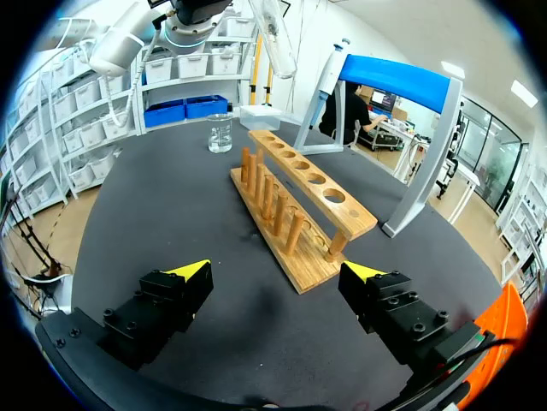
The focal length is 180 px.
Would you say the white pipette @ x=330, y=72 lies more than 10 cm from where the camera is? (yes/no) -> yes
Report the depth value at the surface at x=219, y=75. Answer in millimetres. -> 1352 mm
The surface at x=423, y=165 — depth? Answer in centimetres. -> 18.9 cm
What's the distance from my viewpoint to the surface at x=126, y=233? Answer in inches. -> 7.6 in
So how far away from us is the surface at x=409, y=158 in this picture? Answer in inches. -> 55.2 in
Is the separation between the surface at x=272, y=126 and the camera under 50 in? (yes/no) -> yes
